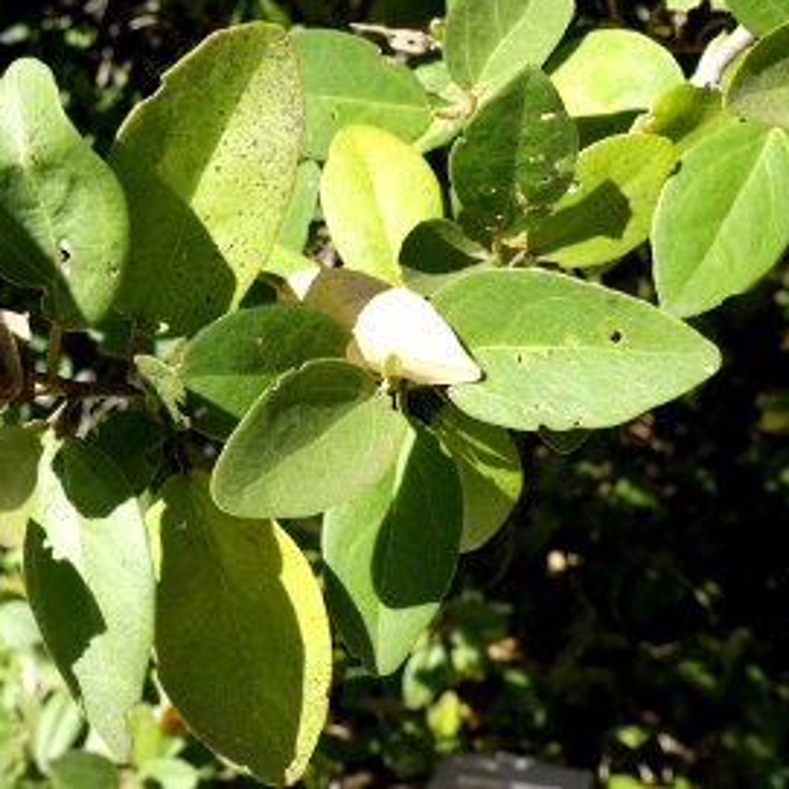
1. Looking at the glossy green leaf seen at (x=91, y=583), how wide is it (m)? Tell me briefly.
0.024m, roughly.
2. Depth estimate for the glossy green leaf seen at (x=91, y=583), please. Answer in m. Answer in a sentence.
The depth is 0.414m.
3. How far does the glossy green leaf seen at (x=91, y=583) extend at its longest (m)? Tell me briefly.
Looks like 0.064m.
